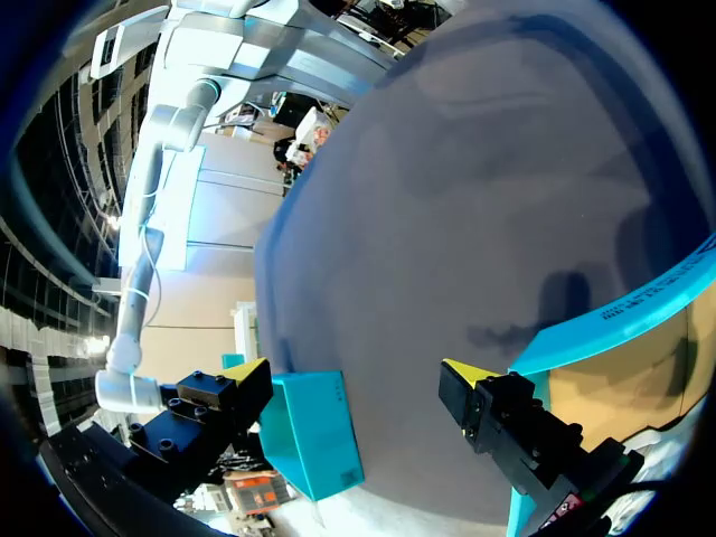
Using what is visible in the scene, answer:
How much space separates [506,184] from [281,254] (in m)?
0.756

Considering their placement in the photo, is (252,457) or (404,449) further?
(252,457)

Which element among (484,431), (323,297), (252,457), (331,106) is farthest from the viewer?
(331,106)

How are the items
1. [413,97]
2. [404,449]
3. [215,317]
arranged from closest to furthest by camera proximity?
1. [404,449]
2. [413,97]
3. [215,317]

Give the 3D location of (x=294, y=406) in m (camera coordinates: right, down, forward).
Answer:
(-0.120, 0.262, 0.404)

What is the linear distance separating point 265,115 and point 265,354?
2882 mm

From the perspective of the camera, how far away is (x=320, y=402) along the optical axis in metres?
0.441

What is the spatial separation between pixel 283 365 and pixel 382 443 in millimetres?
508

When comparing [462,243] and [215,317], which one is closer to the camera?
[462,243]

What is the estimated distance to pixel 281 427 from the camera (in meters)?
0.663

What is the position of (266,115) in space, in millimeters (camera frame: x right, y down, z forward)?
(-1140, -2030, 2383)

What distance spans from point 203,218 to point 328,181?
2146 mm

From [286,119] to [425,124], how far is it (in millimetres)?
2626

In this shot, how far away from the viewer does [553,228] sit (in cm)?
20.0

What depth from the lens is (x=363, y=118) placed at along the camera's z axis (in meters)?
0.500

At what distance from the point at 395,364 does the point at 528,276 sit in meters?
0.258

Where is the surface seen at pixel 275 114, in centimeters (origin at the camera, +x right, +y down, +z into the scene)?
(-91.3, -182.0, 214.4)

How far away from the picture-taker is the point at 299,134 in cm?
229.6

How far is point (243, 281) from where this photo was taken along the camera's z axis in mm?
2201

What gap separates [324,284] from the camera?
0.578 metres

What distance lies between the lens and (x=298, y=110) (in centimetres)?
219.4

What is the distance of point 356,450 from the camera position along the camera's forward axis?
0.433m

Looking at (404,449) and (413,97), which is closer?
(404,449)
